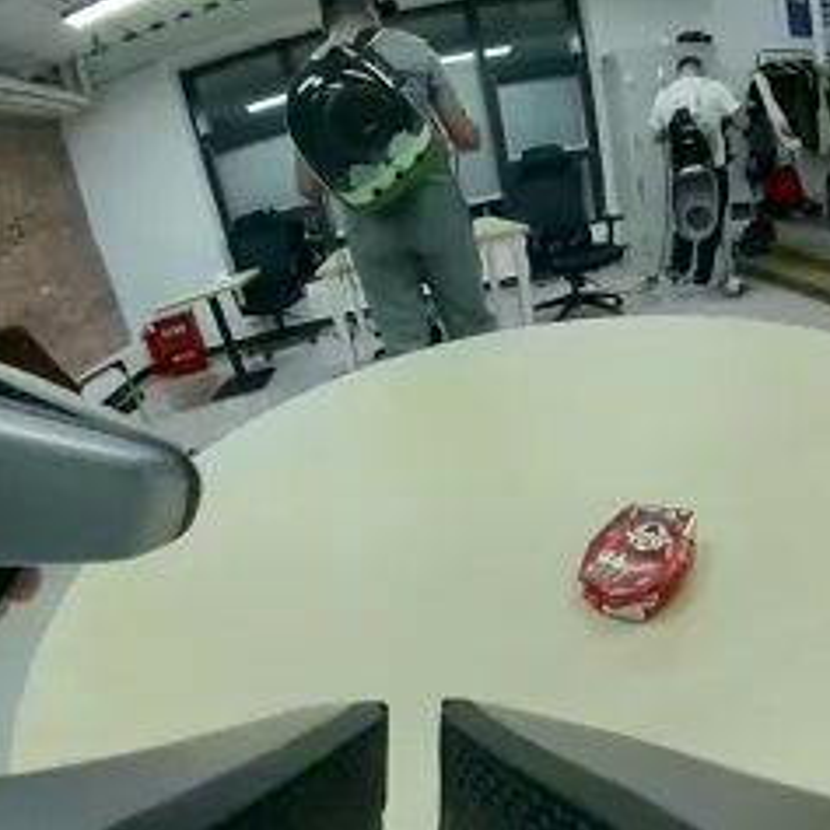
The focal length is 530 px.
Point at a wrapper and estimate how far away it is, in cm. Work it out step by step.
Position in the image: (642, 555)
Edge pixels: (583, 562), (691, 562)
Span in pixels = 691 − 583 = 108 px
Physical span ≈ 7.2 cm
Distance = focal length × physical span ÷ span in pixels = 530 × 7.2 ÷ 108 = 35.3 cm
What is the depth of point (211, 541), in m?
0.504
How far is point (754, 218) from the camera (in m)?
4.100
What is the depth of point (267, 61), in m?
4.022
